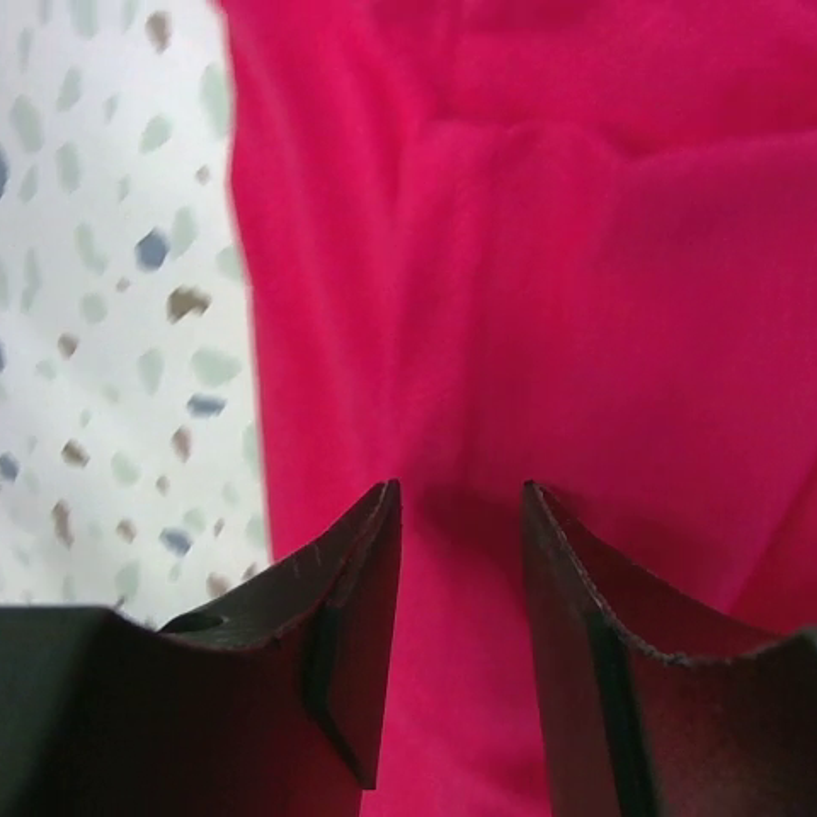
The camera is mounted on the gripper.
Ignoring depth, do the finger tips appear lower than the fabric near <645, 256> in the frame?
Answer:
yes
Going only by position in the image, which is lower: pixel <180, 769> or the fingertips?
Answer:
pixel <180, 769>
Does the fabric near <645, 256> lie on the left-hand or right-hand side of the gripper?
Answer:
right
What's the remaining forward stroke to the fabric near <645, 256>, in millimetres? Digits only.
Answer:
26
